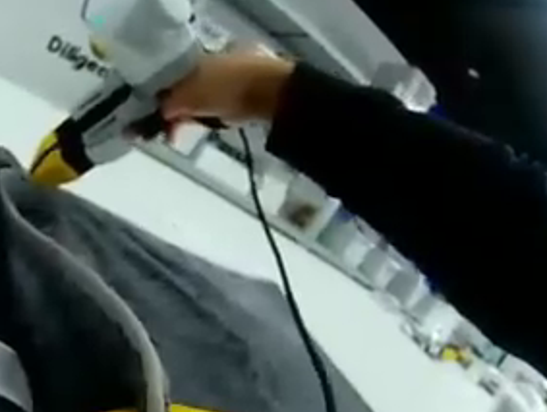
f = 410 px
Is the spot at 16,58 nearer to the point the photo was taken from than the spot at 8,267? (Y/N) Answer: N
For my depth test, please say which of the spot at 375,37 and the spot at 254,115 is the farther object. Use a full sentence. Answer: Seen from the camera, of the spot at 375,37 and the spot at 254,115 the further one is the spot at 375,37.
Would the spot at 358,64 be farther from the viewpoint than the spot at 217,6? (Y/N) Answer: Y
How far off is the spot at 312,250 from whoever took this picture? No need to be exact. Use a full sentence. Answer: The camera sees the spot at 312,250 at a depth of 3.0 meters.
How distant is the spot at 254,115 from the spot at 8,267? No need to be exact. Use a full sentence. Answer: As the crow flies, the spot at 8,267 to the spot at 254,115 is 0.2 meters.
